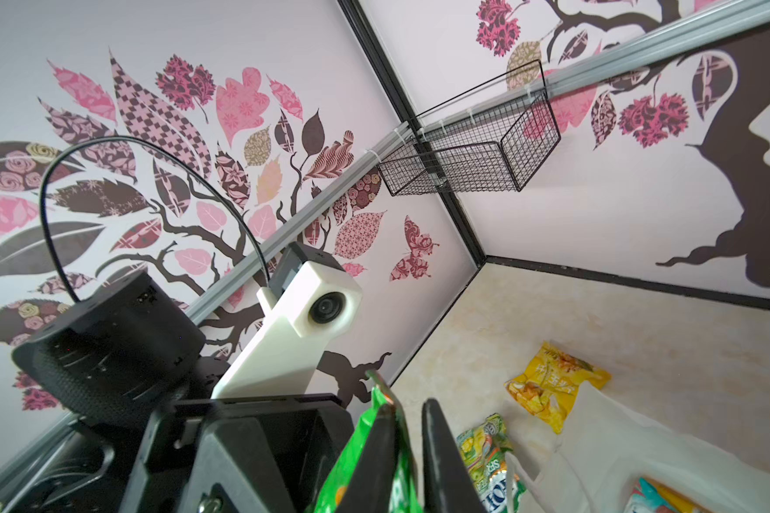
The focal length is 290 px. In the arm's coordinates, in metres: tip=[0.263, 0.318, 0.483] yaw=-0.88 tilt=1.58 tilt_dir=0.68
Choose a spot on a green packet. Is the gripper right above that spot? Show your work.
Green packet: at (403, 495)
Spot straight below the gripper: below the image
Offset right in the image ≈ 0.003 m
Offset up in the image ≈ -0.023 m, after correcting for the viewing angle (in raw pixels, the point is above the landing spot)
Image right, in the arm's axes = (cos(yaw), sin(yaw)) = (cos(-0.88), sin(-0.88)) = (0.637, -0.771)
Image up, in the arm's axes = (-sin(yaw), cos(yaw)) = (0.771, 0.637)
Move = offset right × image right + offset up × image up = 0.003 × (0.637, -0.771) + (-0.023) × (0.771, 0.637) = (-0.016, -0.017) m
Goal = tip + move = (0.263, 0.318) + (-0.016, -0.017) = (0.247, 0.301) m
Distance to move = √((-0.016)² + (-0.017)²) = 0.023 m
Lined up (within 0.02 m)? 0.023 ≥ 0.02, so no
